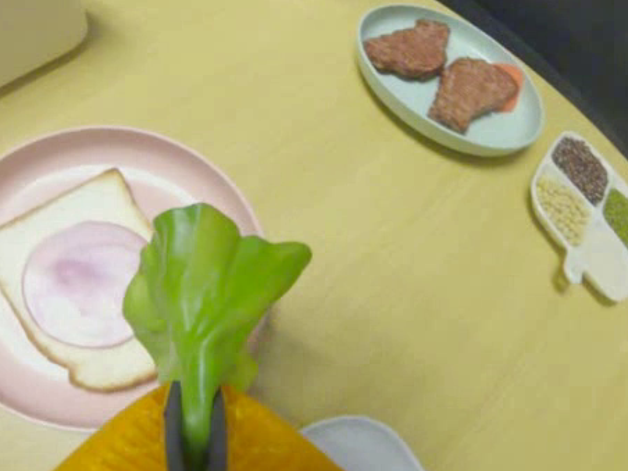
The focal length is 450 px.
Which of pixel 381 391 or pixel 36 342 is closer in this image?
pixel 36 342

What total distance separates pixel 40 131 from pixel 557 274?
0.45 meters

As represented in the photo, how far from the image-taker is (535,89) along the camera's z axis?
16.15 inches

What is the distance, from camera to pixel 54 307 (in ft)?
0.70

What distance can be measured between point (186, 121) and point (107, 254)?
15.3cm

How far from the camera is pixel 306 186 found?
0.34 meters

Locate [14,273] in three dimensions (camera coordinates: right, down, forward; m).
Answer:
(-0.165, 0.027, 0.214)

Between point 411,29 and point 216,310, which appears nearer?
point 216,310

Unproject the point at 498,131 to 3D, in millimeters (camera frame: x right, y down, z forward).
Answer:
(184, -110, 408)

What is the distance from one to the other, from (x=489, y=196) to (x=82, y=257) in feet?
1.06

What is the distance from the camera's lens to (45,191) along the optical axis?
25.6 cm

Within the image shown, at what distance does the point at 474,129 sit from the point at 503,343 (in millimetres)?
217

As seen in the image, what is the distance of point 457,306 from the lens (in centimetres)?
32.6

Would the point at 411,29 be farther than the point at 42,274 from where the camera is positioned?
Yes

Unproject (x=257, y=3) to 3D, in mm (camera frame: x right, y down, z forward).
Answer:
(-46, -282, 425)

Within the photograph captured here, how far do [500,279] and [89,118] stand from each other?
13.98 inches

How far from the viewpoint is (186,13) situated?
0.39m

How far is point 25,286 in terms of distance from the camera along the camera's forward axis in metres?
0.21

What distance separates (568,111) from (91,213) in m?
0.53

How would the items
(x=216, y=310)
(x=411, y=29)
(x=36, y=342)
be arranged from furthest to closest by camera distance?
1. (x=411, y=29)
2. (x=36, y=342)
3. (x=216, y=310)

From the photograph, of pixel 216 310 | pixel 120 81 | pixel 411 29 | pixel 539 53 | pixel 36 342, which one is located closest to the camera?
pixel 216 310

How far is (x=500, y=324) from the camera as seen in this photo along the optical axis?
329 millimetres

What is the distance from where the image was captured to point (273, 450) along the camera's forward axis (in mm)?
105
